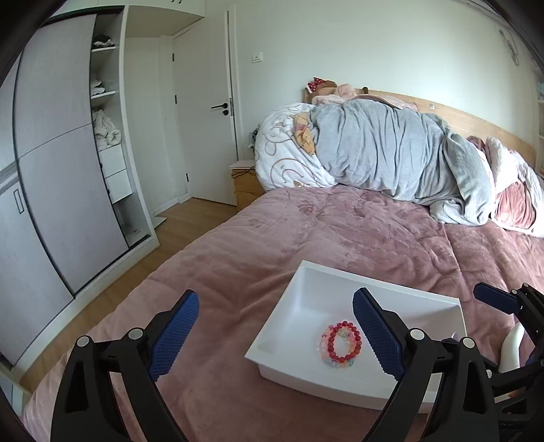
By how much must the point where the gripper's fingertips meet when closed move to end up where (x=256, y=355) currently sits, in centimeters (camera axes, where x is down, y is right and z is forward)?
(9.2, -1.9, 6.4)

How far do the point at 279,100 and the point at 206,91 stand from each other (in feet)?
2.516

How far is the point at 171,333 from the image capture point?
76mm

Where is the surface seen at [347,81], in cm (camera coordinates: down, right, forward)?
(-102.8, 49.0, 105.9)

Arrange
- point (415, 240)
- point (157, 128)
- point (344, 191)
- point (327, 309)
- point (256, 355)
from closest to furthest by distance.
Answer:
point (256, 355) < point (327, 309) < point (415, 240) < point (344, 191) < point (157, 128)

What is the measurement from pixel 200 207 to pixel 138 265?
95.3cm

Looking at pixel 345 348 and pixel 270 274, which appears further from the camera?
pixel 270 274

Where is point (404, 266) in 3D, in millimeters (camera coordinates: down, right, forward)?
(79, 332, 455)

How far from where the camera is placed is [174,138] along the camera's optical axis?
196.9cm

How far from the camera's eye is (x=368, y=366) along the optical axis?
25.8cm

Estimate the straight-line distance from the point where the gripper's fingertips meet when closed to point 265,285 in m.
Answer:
0.279

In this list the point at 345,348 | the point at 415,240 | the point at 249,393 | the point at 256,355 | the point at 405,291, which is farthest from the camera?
the point at 415,240

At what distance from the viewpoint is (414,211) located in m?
0.695

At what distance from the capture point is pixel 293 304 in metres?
0.346

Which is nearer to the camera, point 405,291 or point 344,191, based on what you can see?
point 405,291

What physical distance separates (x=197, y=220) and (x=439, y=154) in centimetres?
189.6

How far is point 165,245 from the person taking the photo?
1555mm

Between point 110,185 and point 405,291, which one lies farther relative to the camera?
point 110,185

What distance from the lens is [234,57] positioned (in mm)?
1269

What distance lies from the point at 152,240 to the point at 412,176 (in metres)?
1.759

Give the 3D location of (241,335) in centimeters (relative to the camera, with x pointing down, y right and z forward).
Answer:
(16.4, -5.3, 30.9)

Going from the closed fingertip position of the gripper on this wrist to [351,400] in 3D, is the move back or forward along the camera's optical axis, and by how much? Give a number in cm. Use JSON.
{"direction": "forward", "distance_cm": 5.5}

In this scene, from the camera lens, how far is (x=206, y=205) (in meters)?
2.150

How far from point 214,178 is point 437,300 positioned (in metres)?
2.122

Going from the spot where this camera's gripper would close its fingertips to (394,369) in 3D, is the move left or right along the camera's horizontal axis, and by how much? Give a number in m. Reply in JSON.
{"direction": "right", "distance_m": 0.047}

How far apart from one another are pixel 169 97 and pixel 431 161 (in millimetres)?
2399

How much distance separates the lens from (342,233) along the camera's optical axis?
57.2 centimetres
